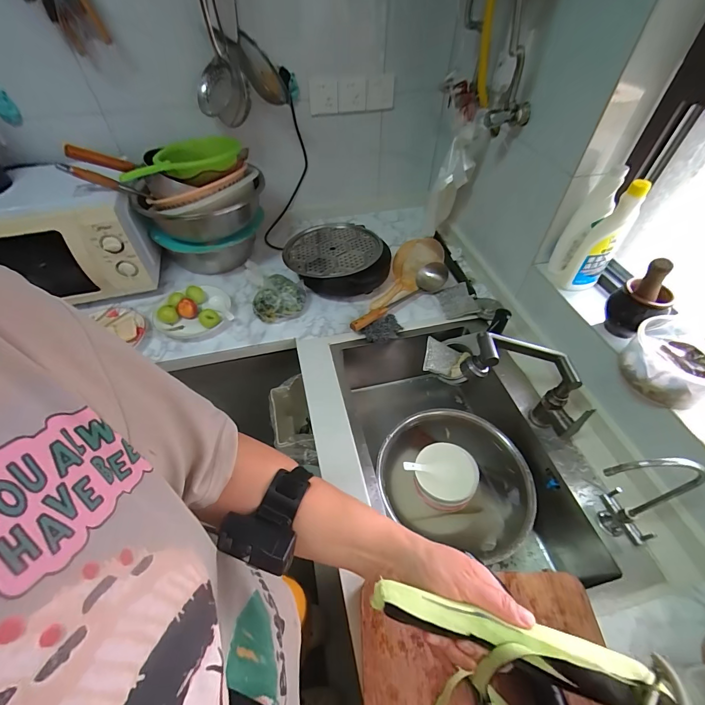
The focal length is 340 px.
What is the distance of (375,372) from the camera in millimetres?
990

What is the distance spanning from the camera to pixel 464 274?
104.1 cm

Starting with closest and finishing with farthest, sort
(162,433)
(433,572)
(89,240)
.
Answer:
(162,433)
(433,572)
(89,240)

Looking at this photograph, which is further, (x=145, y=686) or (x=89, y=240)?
(x=89, y=240)

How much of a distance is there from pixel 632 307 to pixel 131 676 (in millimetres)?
830

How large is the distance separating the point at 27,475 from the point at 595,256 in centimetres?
88.5

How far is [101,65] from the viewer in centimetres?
87.3

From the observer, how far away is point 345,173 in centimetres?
131.0

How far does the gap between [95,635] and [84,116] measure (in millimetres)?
1279

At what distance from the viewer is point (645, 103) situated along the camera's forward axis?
24.20 inches

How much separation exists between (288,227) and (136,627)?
3.948 feet

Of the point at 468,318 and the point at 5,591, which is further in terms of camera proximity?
the point at 468,318

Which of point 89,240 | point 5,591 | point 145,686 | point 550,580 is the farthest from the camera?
point 89,240

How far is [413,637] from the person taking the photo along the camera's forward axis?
0.505 metres

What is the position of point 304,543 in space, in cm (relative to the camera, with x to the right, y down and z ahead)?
(-4.8, 19.1, 34.5)

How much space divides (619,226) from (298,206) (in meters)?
0.994

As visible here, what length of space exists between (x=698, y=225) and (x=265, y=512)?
3.060 ft

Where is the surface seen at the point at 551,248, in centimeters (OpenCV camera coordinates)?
(46.1, -24.1, 79.9)

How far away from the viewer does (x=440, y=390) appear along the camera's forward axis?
105.0cm

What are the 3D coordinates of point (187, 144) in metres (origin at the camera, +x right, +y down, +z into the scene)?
(-0.454, -0.574, 0.950)

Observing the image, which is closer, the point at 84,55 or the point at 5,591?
the point at 5,591

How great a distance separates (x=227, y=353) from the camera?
0.903 m

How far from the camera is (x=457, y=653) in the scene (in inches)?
11.63
